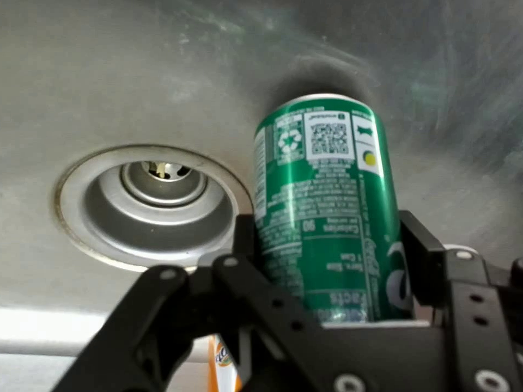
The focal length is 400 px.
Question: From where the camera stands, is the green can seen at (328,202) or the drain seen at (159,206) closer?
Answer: green can

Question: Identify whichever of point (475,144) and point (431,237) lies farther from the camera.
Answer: point (475,144)

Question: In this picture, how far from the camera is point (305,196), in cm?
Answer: 14.0

